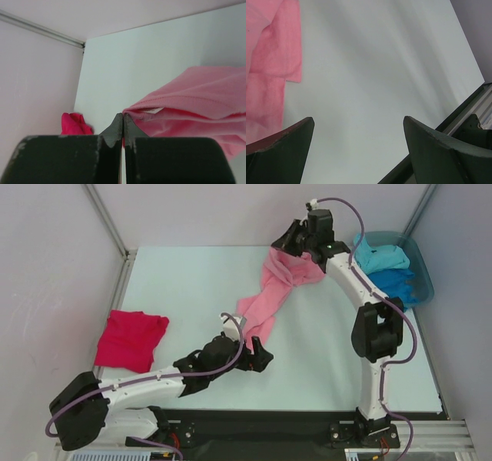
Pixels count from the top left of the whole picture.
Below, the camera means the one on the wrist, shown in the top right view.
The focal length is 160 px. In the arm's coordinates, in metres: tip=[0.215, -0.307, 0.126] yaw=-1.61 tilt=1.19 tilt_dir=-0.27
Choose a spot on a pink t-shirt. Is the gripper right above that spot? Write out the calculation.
Pink t-shirt: pixel (266, 62)
Where the gripper would land: (320, 126)
Offset right in the image ≈ -0.083 m
Offset up in the image ≈ 0.083 m
Image right, in the arm's axes = (cos(yaw), sin(yaw)) = (cos(-1.61), sin(-1.61)) = (-0.039, -0.999)
Image up, in the arm's axes = (-sin(yaw), cos(yaw)) = (0.999, -0.039)
Move = offset right * image right + offset up * image up = -0.083 * (-0.039, -0.999) + 0.083 * (0.999, -0.039) = (0.086, 0.080) m
New position = tip + move = (0.215, -0.307) + (0.086, 0.080) = (0.301, -0.227) m
Length of the move = sqrt(0.086^2 + 0.080^2) = 0.117 m
Lined up (within 0.02 m)? 0.117 >= 0.02, so no
